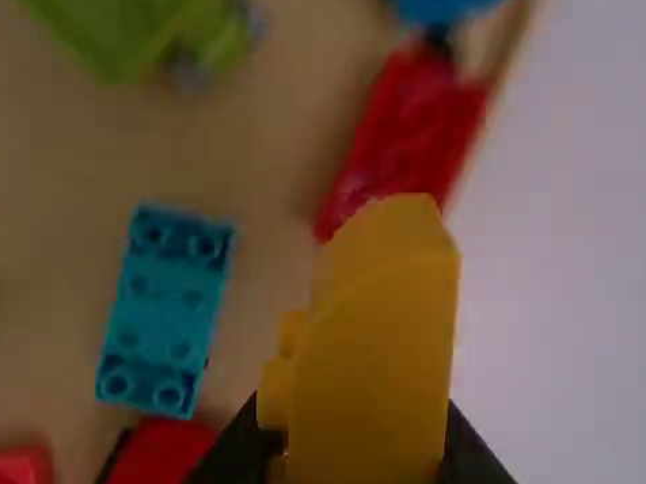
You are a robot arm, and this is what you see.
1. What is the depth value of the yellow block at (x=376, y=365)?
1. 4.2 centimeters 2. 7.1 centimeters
2. 7.1 centimeters
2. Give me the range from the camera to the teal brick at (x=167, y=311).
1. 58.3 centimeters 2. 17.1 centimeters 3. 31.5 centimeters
2. 17.1 centimeters
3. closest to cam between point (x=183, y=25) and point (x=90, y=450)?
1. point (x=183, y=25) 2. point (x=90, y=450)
1. point (x=183, y=25)
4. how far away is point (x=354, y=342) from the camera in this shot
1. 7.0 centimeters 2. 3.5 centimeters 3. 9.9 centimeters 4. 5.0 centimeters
1. 7.0 centimeters
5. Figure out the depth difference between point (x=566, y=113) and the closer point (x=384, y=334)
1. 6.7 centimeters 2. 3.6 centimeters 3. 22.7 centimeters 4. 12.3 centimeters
4. 12.3 centimeters
